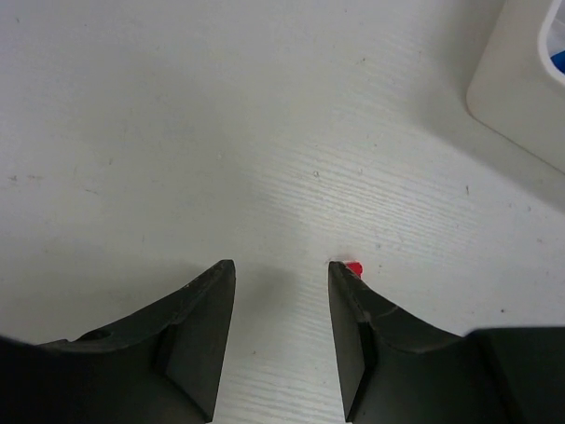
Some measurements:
The depth of the white three-part container tray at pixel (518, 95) is one hundred seventy-two millimetres.
To bring the tool in line with the white three-part container tray, nudge it right.
